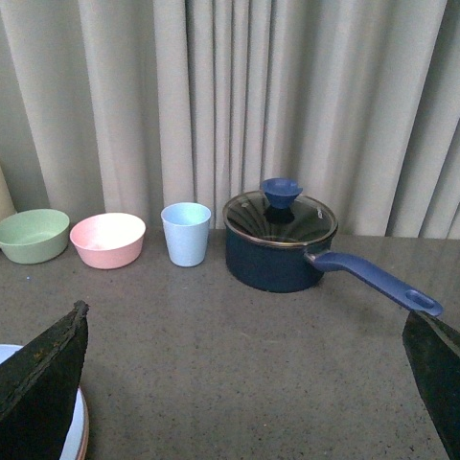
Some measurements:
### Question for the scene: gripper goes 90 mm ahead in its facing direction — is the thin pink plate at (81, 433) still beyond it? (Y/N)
Y

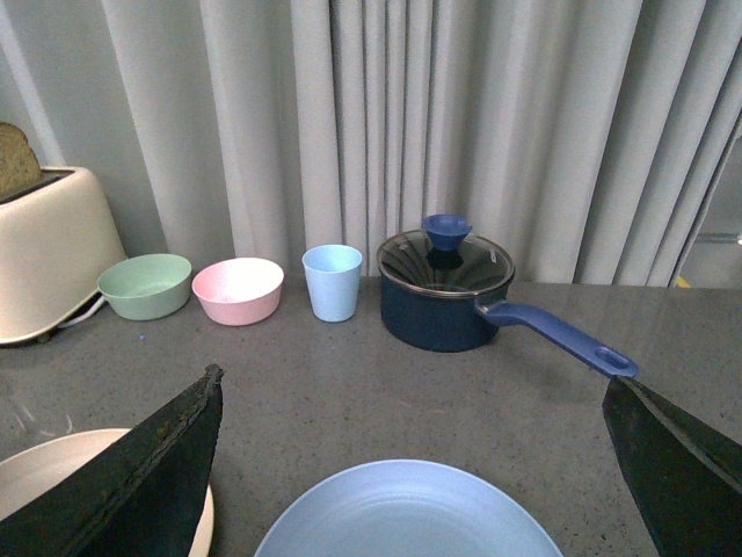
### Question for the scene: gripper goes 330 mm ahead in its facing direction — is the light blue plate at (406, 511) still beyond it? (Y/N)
N

